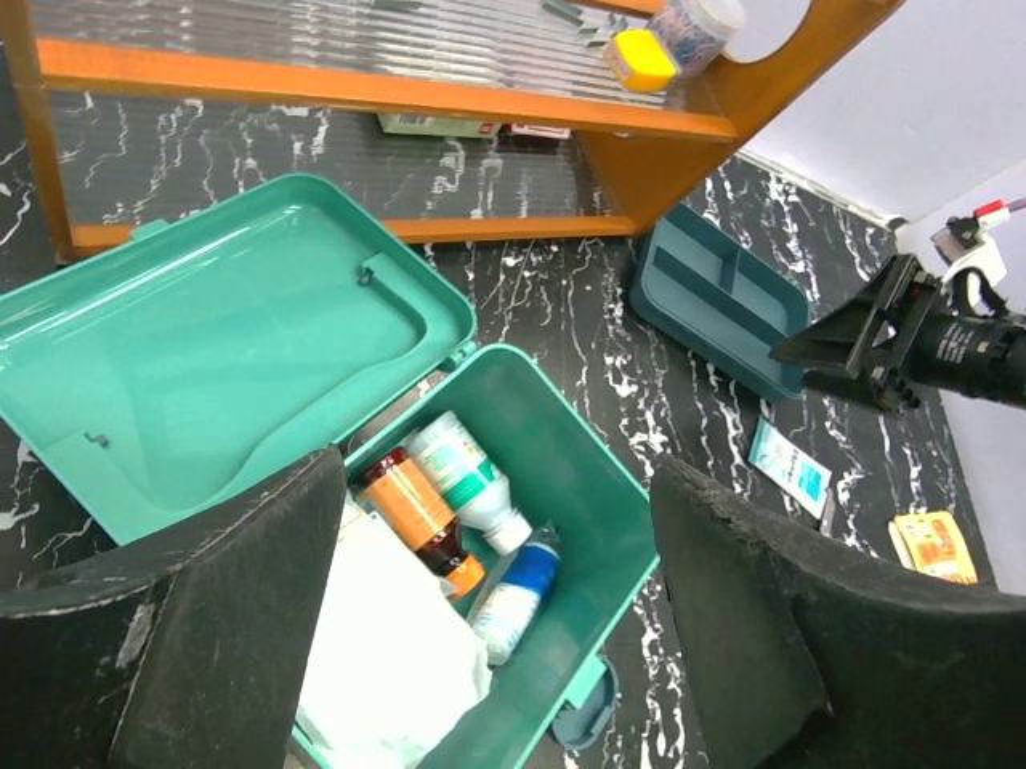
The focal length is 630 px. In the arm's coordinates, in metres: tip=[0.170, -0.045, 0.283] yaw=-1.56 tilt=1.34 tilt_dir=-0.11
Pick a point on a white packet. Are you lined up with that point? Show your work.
White packet: at (393, 657)
Where the gripper would land if it went straight down: (283, 592)
Offset right in the picture ≈ 0.042 m
Offset up in the picture ≈ -0.036 m
Picture right, in the arm's axes = (cos(yaw), sin(yaw)) = (cos(-1.56), sin(-1.56)) = (0.011, -1.000)
Picture up, in the arm's axes = (-sin(yaw), cos(yaw)) = (1.000, 0.011)
Move = offset right × picture right + offset up × picture up = 0.042 × (0.011, -1.000) + (-0.036) × (1.000, 0.011) = (-0.036, -0.042) m
New position = tip + move = (0.170, -0.045) + (-0.036, -0.042) = (0.134, -0.087) m
Length of the move = √((-0.036)² + (-0.042)²) = 0.055 m
Lined up (within 0.02 m)? 0.055 ≥ 0.02, so no
